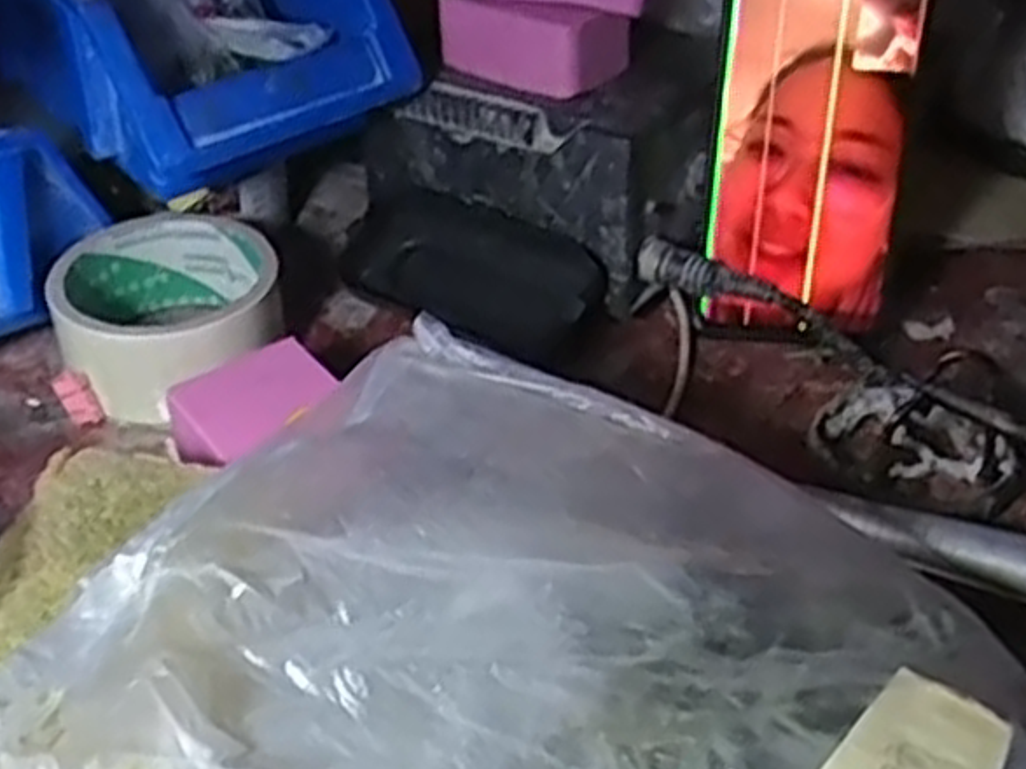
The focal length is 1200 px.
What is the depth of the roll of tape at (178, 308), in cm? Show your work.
Endpoints: (49, 318), (283, 318)
Actual size ≈ 9.3 cm
Size in the image = 283 - 49 = 234 px
Distance from the camera = focal length × actual size / size in the image = 1200 × 9.3 / 234 = 47.7 cm
